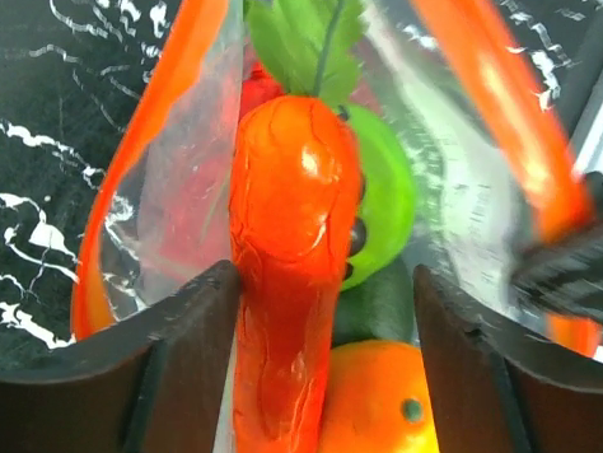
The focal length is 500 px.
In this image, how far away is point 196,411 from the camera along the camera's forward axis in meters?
0.105

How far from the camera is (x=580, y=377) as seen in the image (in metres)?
0.066

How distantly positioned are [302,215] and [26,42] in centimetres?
26.5

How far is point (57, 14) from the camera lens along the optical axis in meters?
0.315

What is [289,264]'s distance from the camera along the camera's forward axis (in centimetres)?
14.2

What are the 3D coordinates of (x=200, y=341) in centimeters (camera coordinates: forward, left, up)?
(10.6, 2.1, -2.4)

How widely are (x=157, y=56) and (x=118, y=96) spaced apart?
3.7cm

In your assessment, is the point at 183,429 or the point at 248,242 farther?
the point at 248,242

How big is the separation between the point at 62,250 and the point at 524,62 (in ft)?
1.235

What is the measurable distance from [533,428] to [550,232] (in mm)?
59

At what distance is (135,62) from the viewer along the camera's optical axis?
32.4 centimetres

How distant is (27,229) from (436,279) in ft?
0.856

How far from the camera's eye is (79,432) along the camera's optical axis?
0.057 metres

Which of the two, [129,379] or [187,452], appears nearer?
[129,379]

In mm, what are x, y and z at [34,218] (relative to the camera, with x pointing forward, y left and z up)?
(301, 157, 5)

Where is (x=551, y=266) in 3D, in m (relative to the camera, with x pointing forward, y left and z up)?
(0.106, -0.055, -0.009)

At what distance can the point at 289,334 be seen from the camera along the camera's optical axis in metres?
0.148

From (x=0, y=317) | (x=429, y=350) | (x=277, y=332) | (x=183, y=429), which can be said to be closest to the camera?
(x=183, y=429)

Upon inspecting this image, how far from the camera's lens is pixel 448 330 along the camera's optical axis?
0.106 m

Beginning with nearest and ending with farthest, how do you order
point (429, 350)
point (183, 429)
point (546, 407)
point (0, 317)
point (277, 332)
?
point (546, 407) → point (183, 429) → point (429, 350) → point (277, 332) → point (0, 317)

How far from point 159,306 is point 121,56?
0.264 meters

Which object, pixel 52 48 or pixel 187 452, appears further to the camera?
pixel 52 48

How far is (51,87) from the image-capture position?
0.310m
